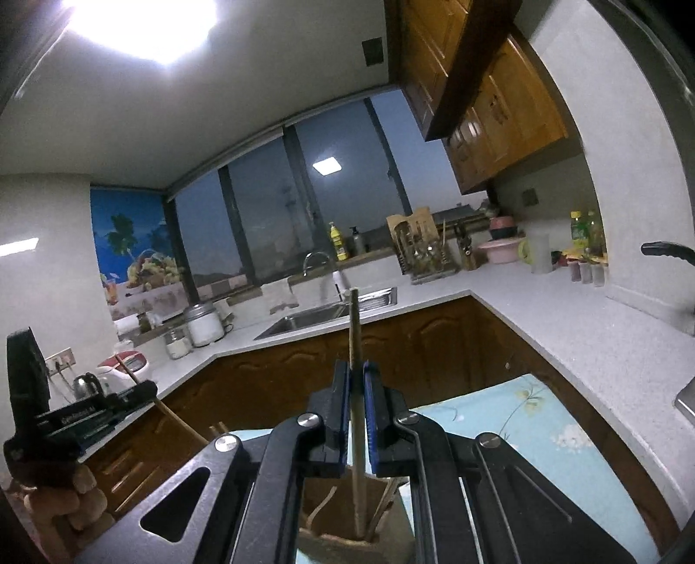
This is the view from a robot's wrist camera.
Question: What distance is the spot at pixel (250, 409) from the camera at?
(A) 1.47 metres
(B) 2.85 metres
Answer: A

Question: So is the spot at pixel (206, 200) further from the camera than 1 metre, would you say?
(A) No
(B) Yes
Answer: B

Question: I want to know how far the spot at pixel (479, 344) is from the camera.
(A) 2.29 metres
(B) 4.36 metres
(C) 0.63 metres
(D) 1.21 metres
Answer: D

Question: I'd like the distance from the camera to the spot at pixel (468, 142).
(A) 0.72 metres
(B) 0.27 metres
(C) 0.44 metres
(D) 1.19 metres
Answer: D

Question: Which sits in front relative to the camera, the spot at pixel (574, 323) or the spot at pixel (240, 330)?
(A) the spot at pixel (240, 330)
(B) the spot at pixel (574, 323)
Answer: B

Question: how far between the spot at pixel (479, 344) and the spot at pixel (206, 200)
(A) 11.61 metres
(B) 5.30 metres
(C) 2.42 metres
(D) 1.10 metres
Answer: C

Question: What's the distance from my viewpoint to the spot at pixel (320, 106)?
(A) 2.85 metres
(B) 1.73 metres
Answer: B

